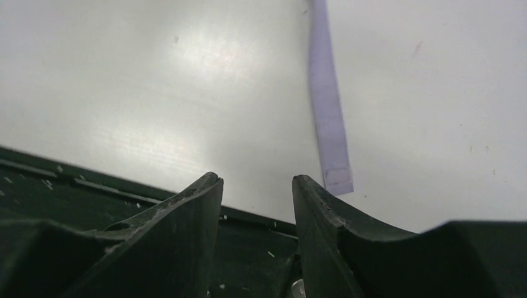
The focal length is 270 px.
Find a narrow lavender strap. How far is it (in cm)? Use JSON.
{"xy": [328, 118], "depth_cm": 27.5}
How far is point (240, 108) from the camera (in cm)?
26.8
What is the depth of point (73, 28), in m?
0.25
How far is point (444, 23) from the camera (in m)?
0.27
